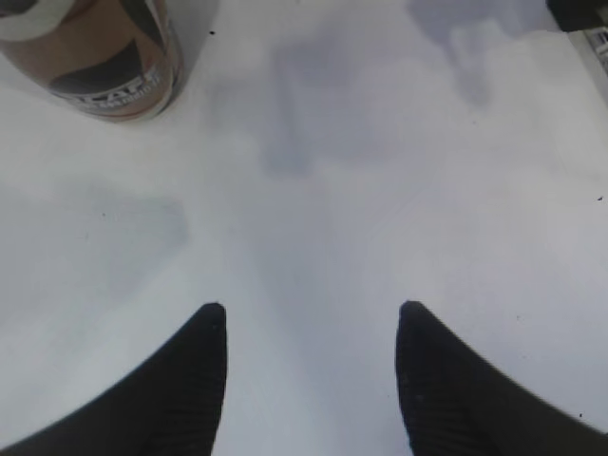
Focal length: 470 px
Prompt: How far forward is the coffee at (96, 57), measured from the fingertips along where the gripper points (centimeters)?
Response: About 5.1 cm

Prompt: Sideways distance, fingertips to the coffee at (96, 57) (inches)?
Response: Left by 2.6 in

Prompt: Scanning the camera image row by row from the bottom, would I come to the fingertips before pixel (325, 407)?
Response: No

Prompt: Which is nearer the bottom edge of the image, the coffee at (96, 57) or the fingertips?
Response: The fingertips

